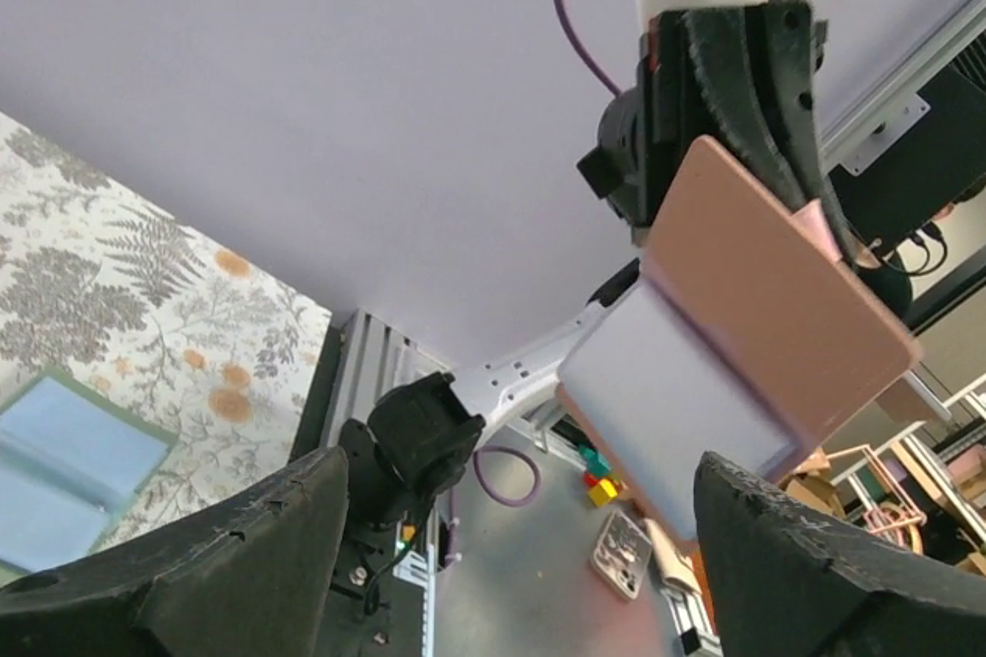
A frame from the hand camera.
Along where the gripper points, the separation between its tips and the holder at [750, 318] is seven centimetres.
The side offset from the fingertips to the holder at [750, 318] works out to seven centimetres to the right.
